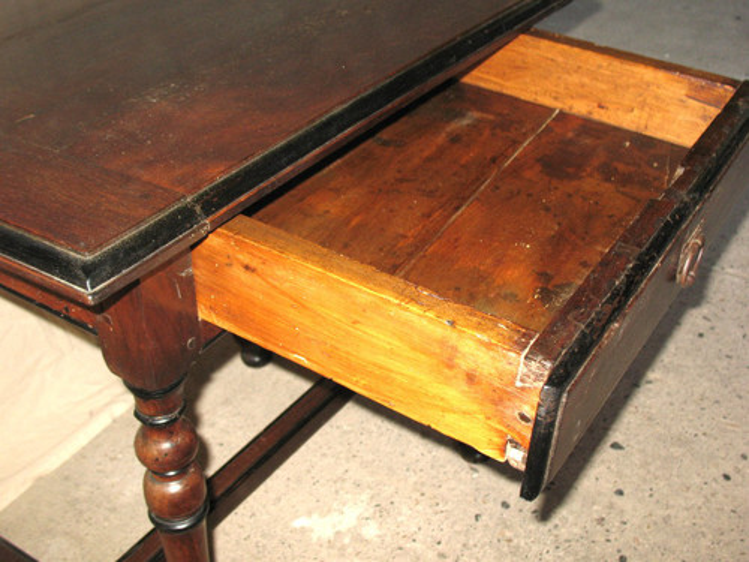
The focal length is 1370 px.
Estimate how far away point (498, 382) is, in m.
1.08
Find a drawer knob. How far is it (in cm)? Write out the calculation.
Position in the image: (689, 260)
Edges: (683, 286), (698, 231)
Size in pixels = sqrt((698 - 683)^2 + (286 - 231)^2) = 57 px
True size ≈ 5.3 cm
Distance from the camera = focal length * true size / size in pixels = 1370 * 5.3 / 57 = 127.4 cm
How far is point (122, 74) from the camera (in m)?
1.30
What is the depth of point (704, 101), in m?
1.50
